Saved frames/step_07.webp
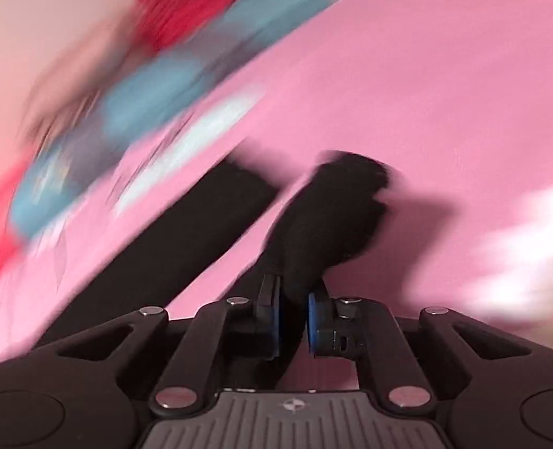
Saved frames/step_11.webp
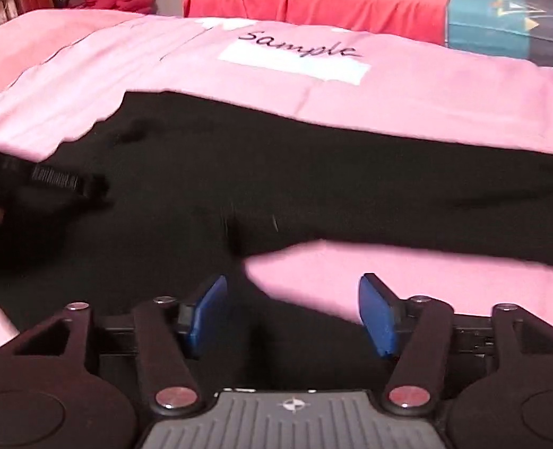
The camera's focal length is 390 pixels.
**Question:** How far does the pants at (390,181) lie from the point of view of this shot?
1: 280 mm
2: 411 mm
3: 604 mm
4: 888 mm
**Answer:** 1

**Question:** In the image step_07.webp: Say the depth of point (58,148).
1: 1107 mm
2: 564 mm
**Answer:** 1

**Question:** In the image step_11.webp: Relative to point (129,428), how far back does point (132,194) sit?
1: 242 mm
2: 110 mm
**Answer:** 1

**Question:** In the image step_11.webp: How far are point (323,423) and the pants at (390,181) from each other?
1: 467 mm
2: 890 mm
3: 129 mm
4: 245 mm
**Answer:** 4

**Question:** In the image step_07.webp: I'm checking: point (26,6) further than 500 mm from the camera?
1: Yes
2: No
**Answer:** 1

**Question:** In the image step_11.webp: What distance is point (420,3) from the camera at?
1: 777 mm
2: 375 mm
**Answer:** 1

